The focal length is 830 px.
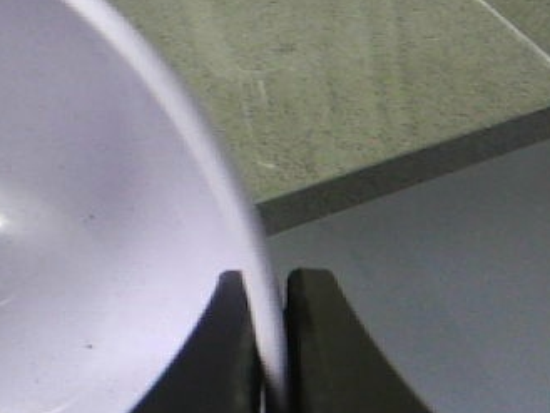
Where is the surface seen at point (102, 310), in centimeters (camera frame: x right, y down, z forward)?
(-3.4, 2.1, 16.9)

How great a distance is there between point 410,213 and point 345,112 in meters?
0.111

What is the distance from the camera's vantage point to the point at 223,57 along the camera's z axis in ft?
2.893

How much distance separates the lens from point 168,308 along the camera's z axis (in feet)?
0.528

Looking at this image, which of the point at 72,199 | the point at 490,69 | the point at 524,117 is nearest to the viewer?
the point at 72,199

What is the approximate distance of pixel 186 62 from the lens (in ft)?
2.918

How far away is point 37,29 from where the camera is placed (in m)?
0.143

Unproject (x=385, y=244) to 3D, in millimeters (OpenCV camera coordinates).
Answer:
(104, 36, 791)

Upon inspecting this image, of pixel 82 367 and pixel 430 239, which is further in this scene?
pixel 430 239

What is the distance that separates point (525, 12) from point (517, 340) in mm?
363

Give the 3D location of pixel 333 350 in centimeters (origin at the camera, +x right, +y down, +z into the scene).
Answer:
(0.6, 1.6, 9.4)

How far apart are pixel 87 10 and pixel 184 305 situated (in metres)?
0.063

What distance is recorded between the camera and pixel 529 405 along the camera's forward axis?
103.4cm

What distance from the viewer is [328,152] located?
727 millimetres

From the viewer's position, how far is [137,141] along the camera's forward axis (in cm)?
15.1

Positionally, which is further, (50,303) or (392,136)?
(392,136)

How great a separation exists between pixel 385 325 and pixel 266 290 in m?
0.773

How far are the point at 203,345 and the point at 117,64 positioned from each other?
6.6cm

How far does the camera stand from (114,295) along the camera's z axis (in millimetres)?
168

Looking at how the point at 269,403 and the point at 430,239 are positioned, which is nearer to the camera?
the point at 269,403

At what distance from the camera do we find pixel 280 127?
2.519 ft

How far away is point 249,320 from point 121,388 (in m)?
0.074

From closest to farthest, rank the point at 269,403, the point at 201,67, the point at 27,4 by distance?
the point at 269,403 < the point at 27,4 < the point at 201,67
